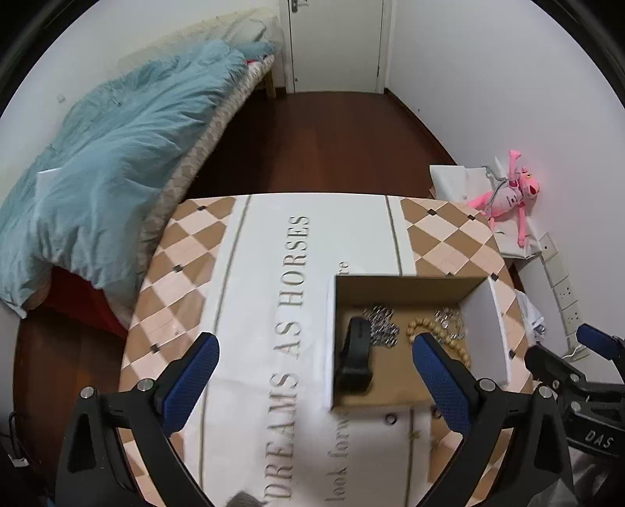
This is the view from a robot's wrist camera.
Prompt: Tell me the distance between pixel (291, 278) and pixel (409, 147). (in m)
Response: 1.383 meters

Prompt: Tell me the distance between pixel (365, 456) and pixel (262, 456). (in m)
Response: 0.106 meters

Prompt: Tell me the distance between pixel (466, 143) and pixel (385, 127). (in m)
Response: 0.676 meters

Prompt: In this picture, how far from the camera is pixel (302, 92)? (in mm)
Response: 1854 millimeters

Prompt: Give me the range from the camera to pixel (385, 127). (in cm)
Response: 142.4 centimeters

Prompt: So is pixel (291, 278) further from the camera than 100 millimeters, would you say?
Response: yes

